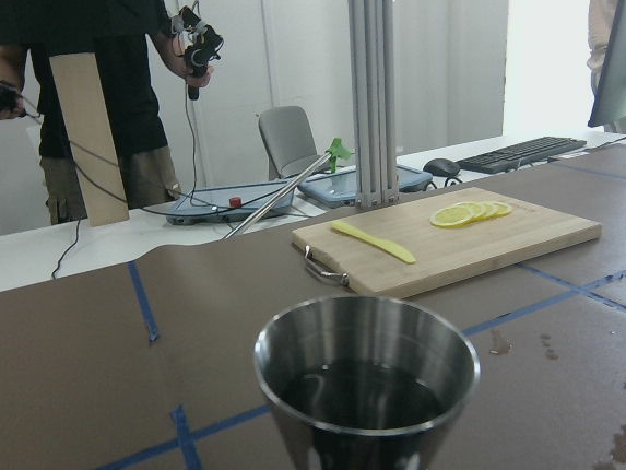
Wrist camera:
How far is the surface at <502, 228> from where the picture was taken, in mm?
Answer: About 648 millimetres.
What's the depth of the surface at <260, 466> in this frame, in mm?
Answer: About 336 millimetres.
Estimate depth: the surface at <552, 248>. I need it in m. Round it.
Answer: About 0.60 metres.
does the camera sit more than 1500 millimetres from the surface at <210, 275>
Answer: No.
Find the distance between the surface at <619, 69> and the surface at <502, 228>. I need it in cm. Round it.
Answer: About 74 centimetres.
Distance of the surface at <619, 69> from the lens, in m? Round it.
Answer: About 1.12 metres.
